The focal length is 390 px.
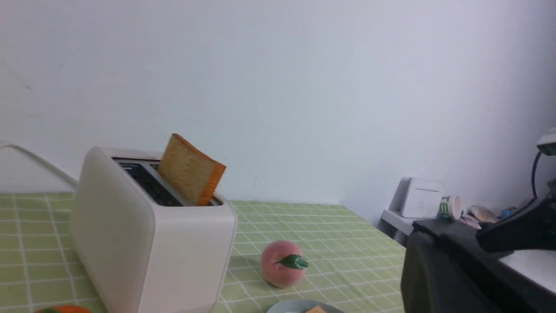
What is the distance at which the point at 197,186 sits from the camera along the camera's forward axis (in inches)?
19.48

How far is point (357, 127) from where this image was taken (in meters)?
1.16

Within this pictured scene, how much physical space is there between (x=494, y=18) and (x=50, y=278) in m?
1.45

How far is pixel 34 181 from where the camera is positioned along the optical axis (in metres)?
0.70

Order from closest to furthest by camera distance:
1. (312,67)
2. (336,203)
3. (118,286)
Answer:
(118,286)
(312,67)
(336,203)

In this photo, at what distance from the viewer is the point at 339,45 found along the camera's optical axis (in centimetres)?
97.9

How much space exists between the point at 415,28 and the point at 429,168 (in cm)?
58.5

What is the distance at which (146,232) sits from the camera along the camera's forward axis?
1.346 feet

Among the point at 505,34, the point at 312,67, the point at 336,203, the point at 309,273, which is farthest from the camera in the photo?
the point at 505,34

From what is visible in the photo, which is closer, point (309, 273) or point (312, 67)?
point (309, 273)

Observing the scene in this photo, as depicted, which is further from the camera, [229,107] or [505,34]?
[505,34]

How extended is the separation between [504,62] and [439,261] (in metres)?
1.64

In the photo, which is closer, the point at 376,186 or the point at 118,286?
the point at 118,286

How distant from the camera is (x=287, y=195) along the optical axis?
1.10m

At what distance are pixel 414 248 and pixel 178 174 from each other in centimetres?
45.2

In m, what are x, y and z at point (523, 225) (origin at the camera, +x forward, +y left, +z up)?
(0.407, -0.250, -0.066)

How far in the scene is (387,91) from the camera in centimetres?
116.3

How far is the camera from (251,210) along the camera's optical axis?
3.128 ft

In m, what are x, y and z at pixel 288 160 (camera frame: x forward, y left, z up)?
(1.046, -0.021, 0.003)

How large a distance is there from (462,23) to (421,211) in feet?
2.27

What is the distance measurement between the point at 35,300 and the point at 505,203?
213.2cm

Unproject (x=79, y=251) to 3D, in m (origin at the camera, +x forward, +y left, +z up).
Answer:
(0.515, 0.262, -0.118)

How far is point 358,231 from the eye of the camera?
3.561ft
